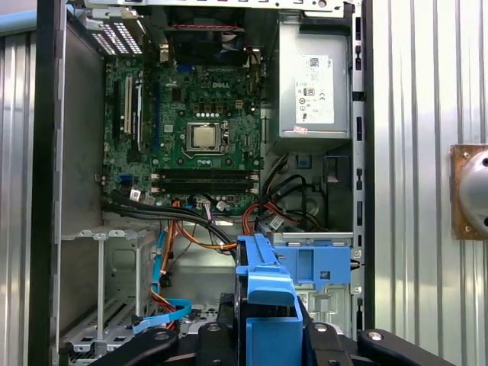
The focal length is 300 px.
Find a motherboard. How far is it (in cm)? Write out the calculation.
Location: (181, 141)
Opposite edges: (105, 133), (260, 139)
Span in the image = √((260 − 105)² + (139 − 133)²) = 155 px
Physical span ≈ 24.1 cm
Depth = focal length × physical span / span in the image = 300 × 24.1 / 155 = 46.6 cm
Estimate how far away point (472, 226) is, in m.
0.484
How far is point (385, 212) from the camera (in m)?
0.496
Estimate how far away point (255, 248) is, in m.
0.164
